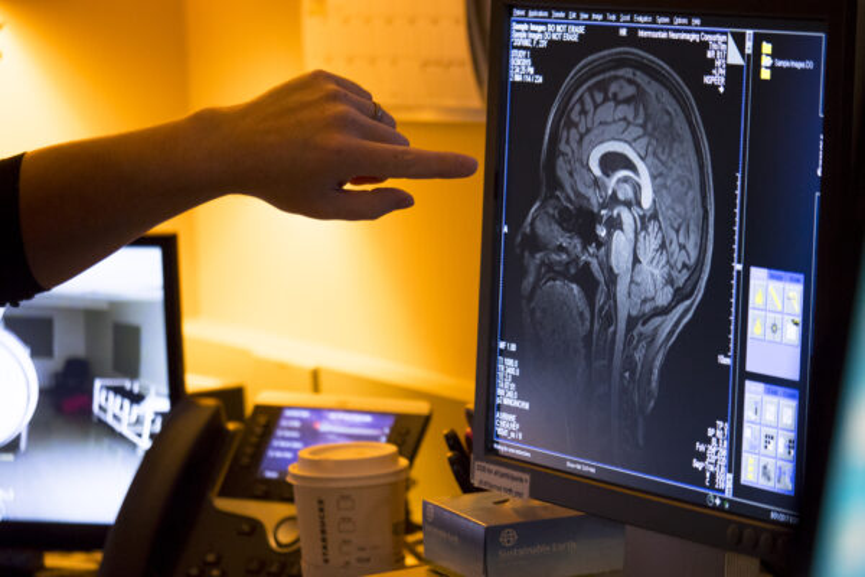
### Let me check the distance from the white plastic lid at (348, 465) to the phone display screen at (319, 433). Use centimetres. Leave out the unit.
22.6

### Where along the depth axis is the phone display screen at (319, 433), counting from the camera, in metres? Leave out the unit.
1.521

